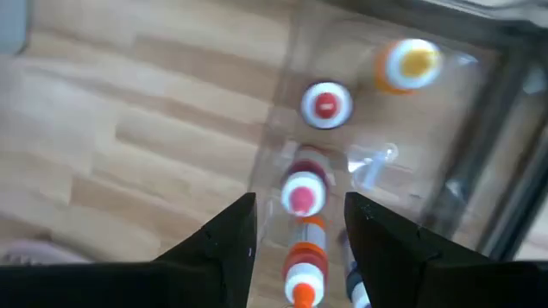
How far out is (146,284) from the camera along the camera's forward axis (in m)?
0.036

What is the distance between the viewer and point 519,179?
0.244m

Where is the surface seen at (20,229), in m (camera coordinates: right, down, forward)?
(-0.319, 0.096, 0.355)

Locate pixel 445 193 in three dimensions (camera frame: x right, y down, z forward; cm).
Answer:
(16.1, 3.7, 25.7)

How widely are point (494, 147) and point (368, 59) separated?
0.131m

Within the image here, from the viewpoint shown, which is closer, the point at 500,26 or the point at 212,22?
the point at 500,26

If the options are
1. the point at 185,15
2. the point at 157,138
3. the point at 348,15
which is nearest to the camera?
the point at 348,15

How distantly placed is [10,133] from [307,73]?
1.143 ft

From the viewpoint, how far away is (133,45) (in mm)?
282

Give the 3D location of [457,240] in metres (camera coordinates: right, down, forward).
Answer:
(0.179, 0.084, 0.266)

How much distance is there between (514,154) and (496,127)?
1.54 inches

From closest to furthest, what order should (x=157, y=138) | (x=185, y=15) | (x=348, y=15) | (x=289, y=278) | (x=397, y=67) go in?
(x=397, y=67)
(x=289, y=278)
(x=348, y=15)
(x=185, y=15)
(x=157, y=138)

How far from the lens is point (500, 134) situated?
0.748 ft

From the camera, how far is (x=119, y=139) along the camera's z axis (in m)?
0.305

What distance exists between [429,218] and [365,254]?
0.218 m

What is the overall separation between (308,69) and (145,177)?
0.208 metres

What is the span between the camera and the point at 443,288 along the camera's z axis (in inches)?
2.06

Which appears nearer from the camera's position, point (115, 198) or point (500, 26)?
point (500, 26)

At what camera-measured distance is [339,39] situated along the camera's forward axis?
24.7 cm

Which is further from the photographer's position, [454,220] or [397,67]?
[454,220]

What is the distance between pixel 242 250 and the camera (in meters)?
0.077

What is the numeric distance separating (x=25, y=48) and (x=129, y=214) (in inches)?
8.22

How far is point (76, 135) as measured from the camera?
0.314 m
